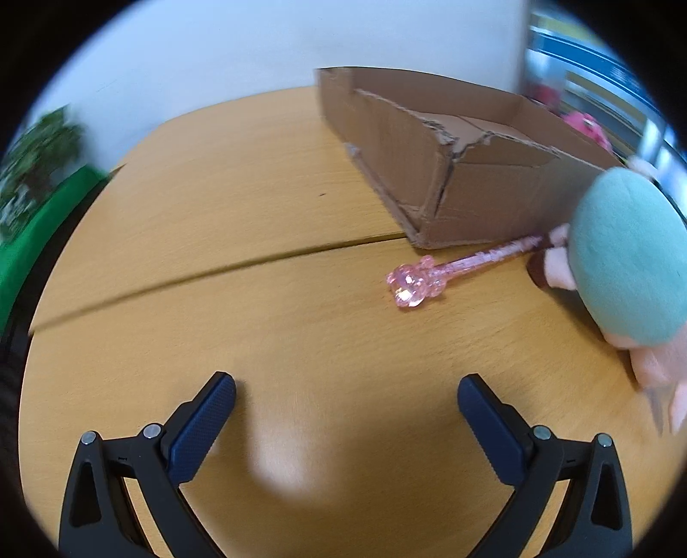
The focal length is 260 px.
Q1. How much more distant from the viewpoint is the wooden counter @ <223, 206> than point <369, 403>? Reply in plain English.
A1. The gap is 0.091 metres.

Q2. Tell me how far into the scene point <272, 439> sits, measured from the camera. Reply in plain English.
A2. It's 0.103 metres away.

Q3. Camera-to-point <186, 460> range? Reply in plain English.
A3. 0.061 metres, roughly.

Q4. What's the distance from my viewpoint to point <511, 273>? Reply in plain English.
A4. 0.158 metres.

